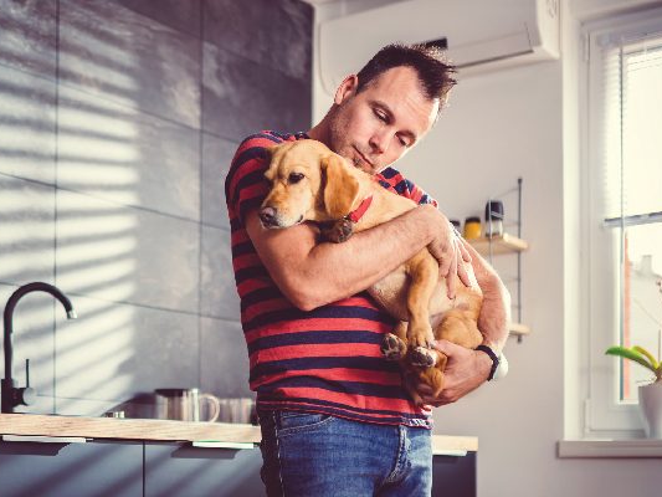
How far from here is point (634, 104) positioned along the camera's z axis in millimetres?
3653

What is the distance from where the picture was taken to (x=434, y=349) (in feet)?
4.53

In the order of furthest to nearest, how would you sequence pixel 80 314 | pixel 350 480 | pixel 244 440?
pixel 80 314 → pixel 244 440 → pixel 350 480

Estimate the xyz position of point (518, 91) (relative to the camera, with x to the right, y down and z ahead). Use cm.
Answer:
(70, -59, 378)

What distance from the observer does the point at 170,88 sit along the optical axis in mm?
3603

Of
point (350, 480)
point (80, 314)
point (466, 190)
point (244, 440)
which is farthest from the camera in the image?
point (466, 190)

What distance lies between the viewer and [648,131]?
3608mm

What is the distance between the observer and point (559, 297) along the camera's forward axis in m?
3.57

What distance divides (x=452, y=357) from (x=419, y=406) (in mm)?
83

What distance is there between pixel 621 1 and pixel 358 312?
2648mm

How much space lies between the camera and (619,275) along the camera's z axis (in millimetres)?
3598

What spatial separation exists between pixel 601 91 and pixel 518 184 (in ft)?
1.52

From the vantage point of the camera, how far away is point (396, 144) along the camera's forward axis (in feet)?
5.01

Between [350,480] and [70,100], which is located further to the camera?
[70,100]

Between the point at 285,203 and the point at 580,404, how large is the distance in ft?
8.39

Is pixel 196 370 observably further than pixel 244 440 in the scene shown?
Yes

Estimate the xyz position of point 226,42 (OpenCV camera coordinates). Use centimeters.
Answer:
(-40, -79, 387)

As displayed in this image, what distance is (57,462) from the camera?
2.21m

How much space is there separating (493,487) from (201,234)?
1.39 metres

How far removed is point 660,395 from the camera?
327 centimetres

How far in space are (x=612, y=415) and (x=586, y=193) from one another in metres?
0.81

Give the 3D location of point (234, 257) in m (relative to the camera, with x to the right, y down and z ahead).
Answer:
(-0.14, 0.01, 1.44)
